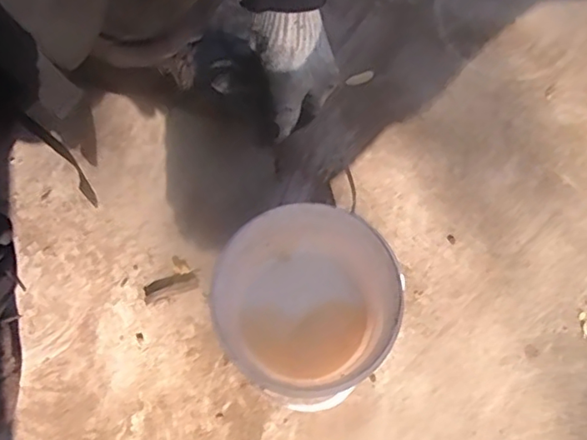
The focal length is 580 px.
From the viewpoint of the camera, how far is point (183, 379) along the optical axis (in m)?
0.60

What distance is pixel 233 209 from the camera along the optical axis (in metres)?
0.65

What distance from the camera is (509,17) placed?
0.72 m

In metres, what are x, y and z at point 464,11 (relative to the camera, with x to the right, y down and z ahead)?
(0.212, -0.260, 0.724)

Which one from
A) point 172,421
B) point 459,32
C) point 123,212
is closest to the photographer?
point 172,421

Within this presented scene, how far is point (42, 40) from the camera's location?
44.4 centimetres

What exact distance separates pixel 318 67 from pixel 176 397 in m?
0.35

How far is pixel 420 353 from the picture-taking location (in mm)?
611

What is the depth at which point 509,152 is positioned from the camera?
26.36 inches

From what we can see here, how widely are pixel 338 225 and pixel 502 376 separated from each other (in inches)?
10.14

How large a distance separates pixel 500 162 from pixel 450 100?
0.309 feet

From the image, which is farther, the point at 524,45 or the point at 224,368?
the point at 524,45

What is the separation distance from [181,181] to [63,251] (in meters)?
0.15

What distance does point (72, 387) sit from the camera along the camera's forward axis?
1.949 ft

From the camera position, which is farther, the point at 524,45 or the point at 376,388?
the point at 524,45

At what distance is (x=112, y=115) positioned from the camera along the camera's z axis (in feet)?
2.21

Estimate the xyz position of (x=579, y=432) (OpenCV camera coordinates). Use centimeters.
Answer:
(29.1, 21.5, 59.0)

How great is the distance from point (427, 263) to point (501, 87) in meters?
0.23

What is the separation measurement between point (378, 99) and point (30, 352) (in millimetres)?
474

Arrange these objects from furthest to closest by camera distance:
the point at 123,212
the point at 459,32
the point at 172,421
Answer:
the point at 459,32 → the point at 123,212 → the point at 172,421

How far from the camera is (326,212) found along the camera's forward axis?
0.50 meters

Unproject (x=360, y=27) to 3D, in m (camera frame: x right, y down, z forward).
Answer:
(0.082, -0.236, 0.712)

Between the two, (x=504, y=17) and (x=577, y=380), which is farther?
(x=504, y=17)
